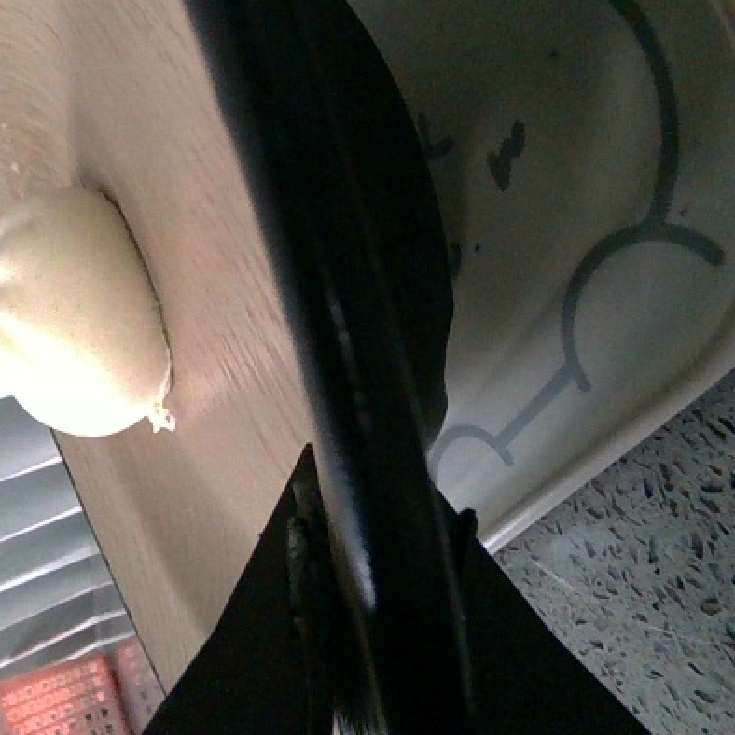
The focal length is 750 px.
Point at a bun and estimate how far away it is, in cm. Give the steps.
Location: (69, 314)
Opposite edges: (34, 195), (95, 438)
Span in pixels = √((95 - 34)² + (438 - 195)²) = 251 px
Physical span ≈ 5.9 cm
Depth = focal length × physical span / span in pixels = 750 × 5.9 / 251 = 17.6 cm
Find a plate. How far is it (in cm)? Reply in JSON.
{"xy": [551, 120], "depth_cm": 9.7}
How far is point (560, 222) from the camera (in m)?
0.099
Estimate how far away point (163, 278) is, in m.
0.171
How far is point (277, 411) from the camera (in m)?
0.139
